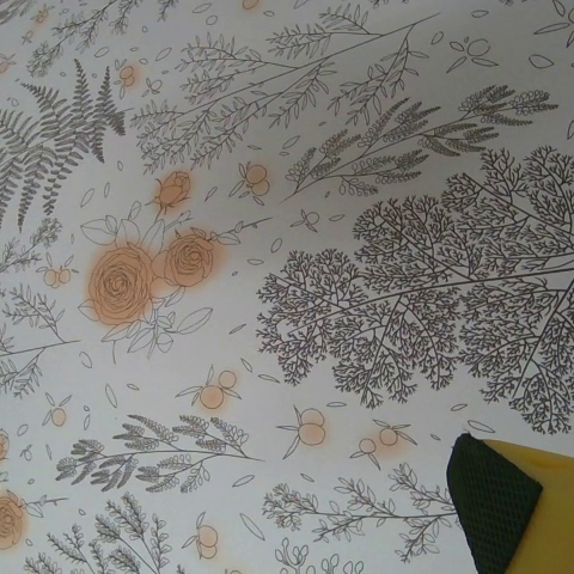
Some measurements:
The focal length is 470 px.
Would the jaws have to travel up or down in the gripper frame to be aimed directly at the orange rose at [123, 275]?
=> Down.
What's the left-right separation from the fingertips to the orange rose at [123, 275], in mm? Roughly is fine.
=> 51 millimetres left.
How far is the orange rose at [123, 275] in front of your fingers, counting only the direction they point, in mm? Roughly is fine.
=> 156 millimetres.
